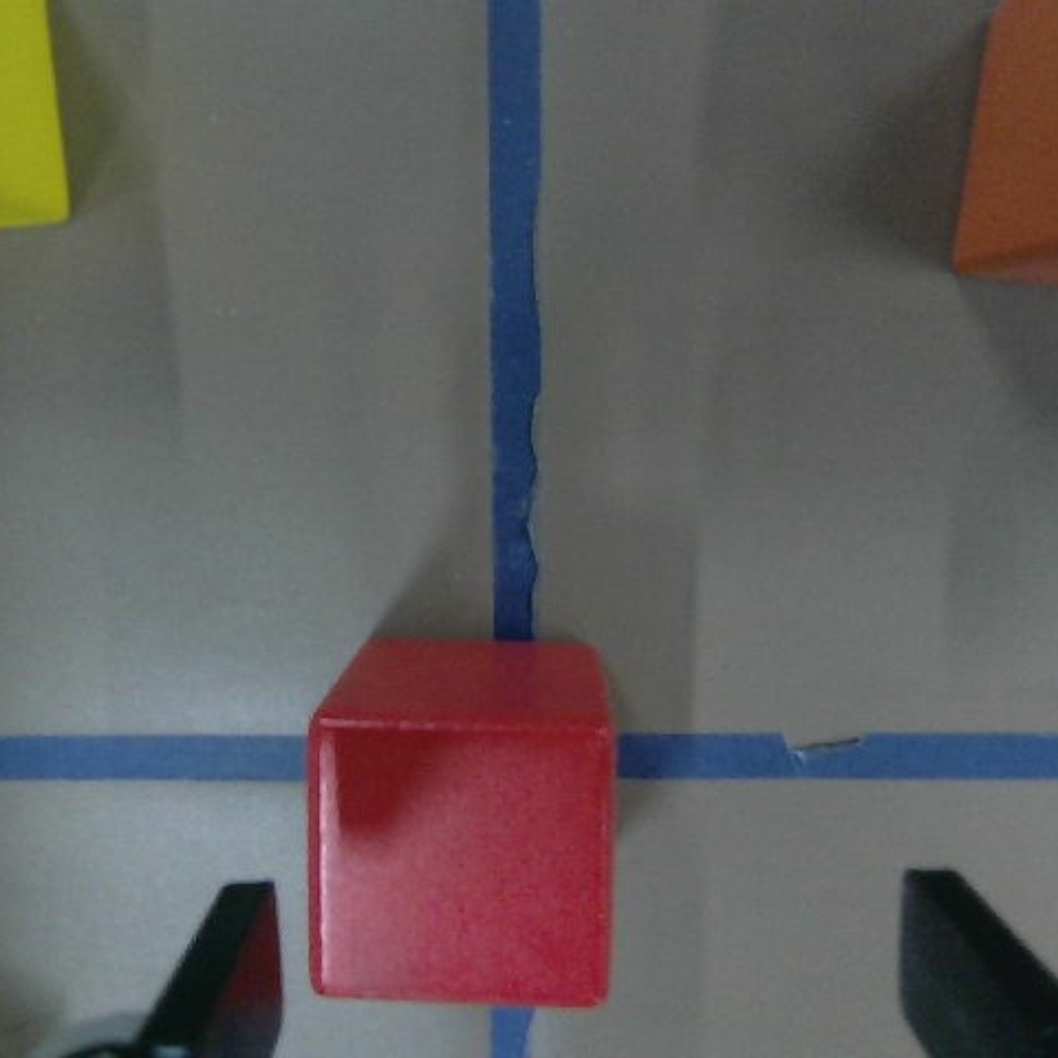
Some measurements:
Please check if the red block at <461, 781>'s width goes beyond 6.5 centimeters.
A. No B. Yes

A

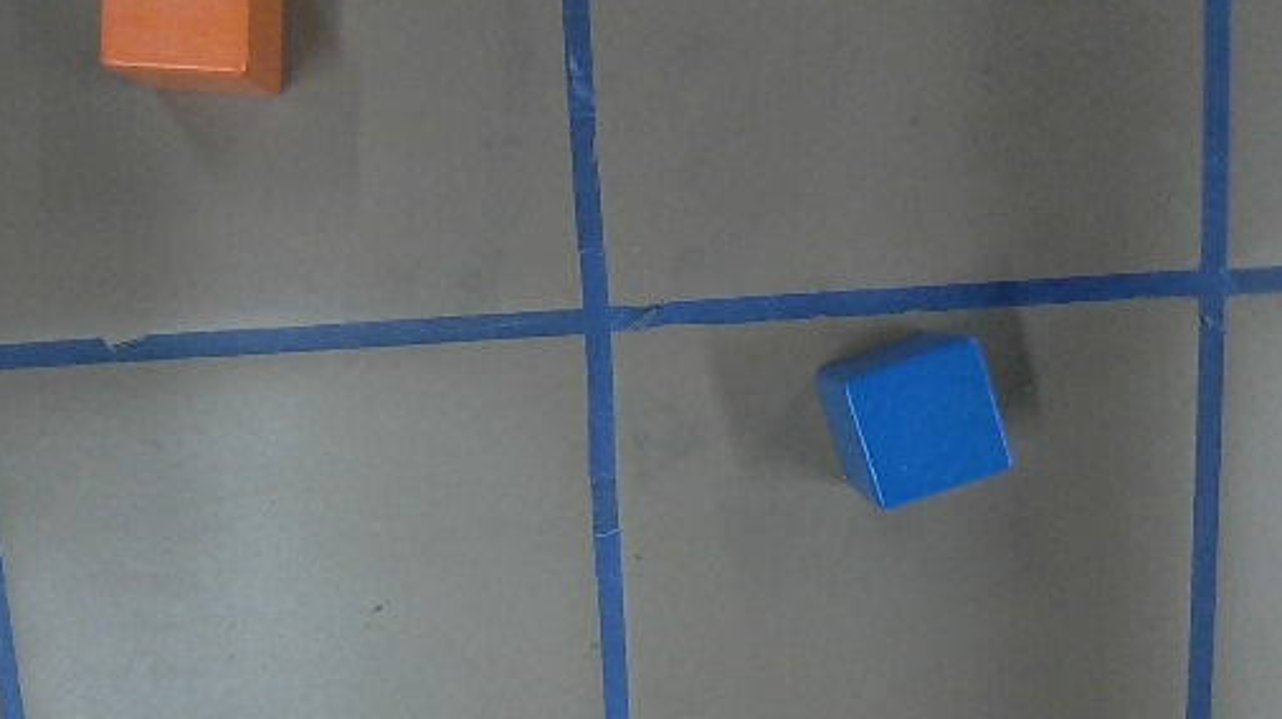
Please check if the blue block at <913, 413>'s width goes beyond 3 centimeters.
A. No B. Yes

B

